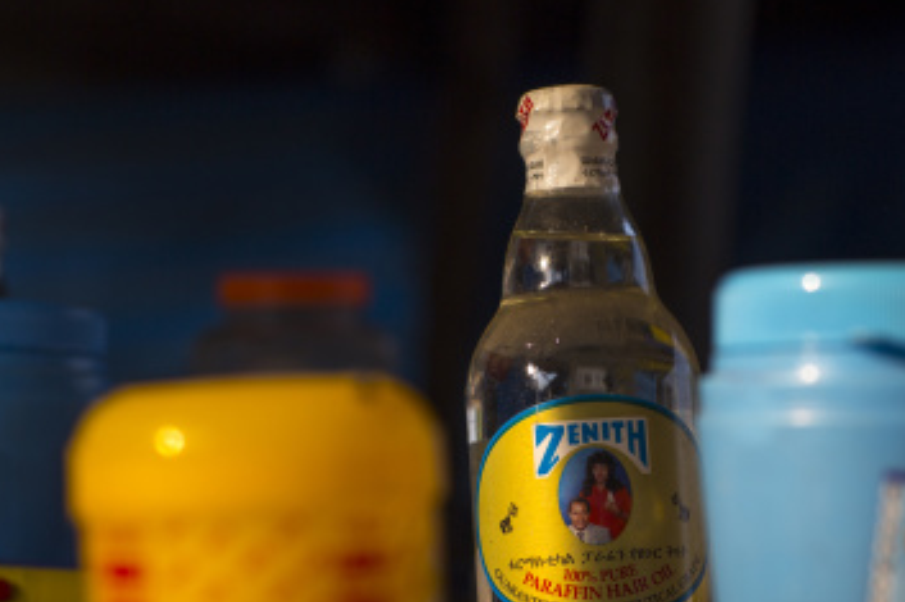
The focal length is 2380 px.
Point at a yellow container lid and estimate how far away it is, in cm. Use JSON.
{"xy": [255, 447], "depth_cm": 54.6}
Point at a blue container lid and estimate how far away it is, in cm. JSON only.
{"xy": [883, 303], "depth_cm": 57.6}
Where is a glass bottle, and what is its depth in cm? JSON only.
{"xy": [585, 429], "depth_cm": 76.6}
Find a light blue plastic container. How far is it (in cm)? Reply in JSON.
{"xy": [885, 508], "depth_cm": 57.0}
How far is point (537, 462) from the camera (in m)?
0.764
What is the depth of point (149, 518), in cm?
55.2
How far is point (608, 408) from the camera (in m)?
0.770
